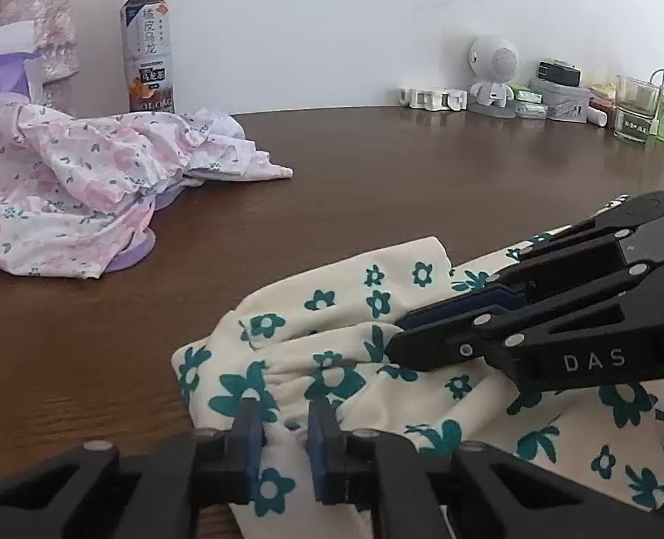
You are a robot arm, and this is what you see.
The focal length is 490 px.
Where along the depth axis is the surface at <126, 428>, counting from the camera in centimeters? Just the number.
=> 19.2
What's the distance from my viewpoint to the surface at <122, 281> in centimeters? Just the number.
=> 29.3
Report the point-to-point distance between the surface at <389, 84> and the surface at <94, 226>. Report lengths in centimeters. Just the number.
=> 57.3
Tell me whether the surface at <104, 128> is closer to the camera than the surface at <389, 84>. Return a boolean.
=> true
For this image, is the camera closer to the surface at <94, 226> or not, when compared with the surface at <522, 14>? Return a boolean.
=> true
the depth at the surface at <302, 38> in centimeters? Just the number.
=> 67.5
